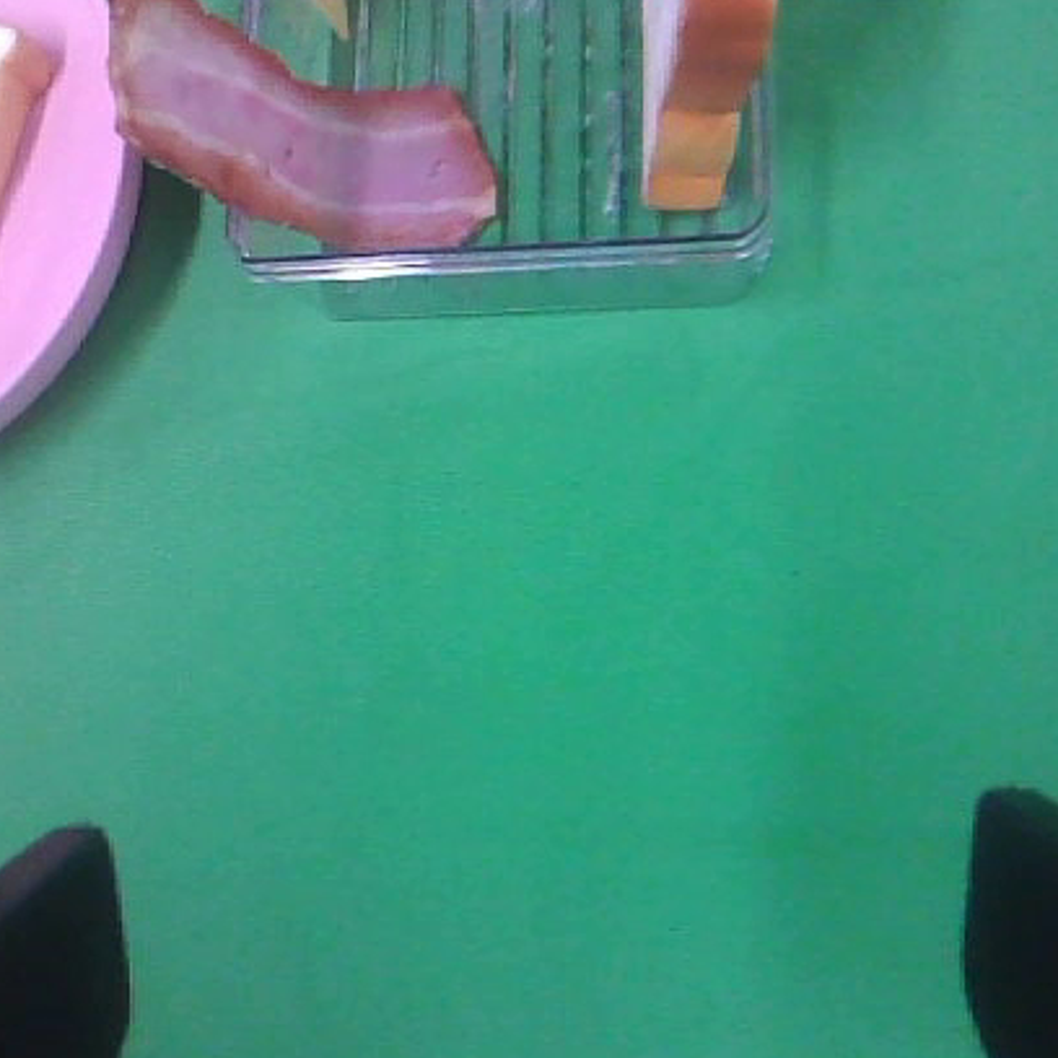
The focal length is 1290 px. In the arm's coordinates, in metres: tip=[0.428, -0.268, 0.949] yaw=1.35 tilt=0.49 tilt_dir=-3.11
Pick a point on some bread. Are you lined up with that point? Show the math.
Bread: at (706, 32)
Spot straight below the gripper: (614, 778)
Error right in the image ≈ 0.022 m
Error up in the image ≈ 0.147 m
Image right, in the arm's axes = (cos(yaw), sin(yaw)) = (cos(1.35), sin(1.35)) = (0.219, 0.976)
Image up, in the arm's axes = (-sin(yaw), cos(yaw)) = (-0.976, 0.219)
Move = error right * image right + error up * image up = 0.022 * (0.219, 0.976) + 0.147 * (-0.976, 0.219) = (-0.139, 0.054) m
Goal = tip + move = (0.428, -0.268) + (-0.139, 0.054) = (0.289, -0.214) m
Length of the move = sqrt((-0.139)^2 + 0.054^2) = 0.149 m
Lined up (within 0.02 m)? 0.149 >= 0.02, so no
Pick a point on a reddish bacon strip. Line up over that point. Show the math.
Reddish bacon strip: at (372, 169)
Spot straight below the gripper: (614, 778)
Error right in the image ≈ -0.064 m
Error up in the image ≈ 0.161 m
Image right, in the arm's axes = (cos(yaw), sin(yaw)) = (cos(1.35), sin(1.35)) = (0.219, 0.976)
Image up, in the arm's axes = (-sin(yaw), cos(yaw)) = (-0.976, 0.219)
Move = error right * image right + error up * image up = -0.064 * (0.219, 0.976) + 0.161 * (-0.976, 0.219) = (-0.171, -0.027) m
Goal = tip + move = (0.428, -0.268) + (-0.171, -0.027) = (0.257, -0.295) m
Length of the move = sqrt((-0.171)^2 + (-0.027)^2) = 0.173 m
Lined up before moving (within 0.02 m)? 0.173 >= 0.02, so no
